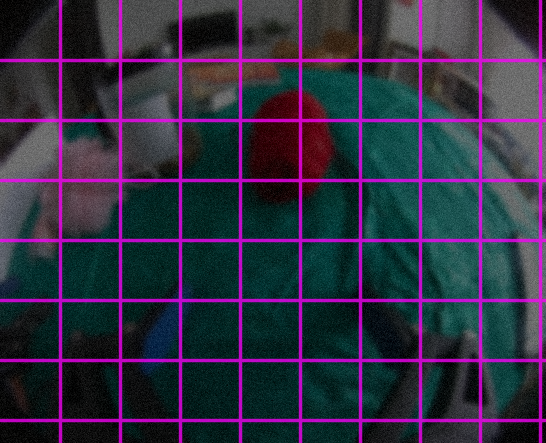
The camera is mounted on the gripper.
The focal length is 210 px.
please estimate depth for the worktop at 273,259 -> 12.6 centimetres
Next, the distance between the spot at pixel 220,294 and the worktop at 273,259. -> 3.8 centimetres
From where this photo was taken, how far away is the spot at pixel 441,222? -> 14.0 centimetres
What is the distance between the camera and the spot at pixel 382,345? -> 7.0 centimetres
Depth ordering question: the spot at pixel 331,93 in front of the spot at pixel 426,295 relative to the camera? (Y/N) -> N
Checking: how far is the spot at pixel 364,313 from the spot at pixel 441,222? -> 12.3 centimetres
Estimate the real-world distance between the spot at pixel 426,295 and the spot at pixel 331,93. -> 35.3 centimetres
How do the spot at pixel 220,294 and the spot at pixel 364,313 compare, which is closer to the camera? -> The spot at pixel 364,313
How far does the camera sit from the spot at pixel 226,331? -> 10.1 centimetres
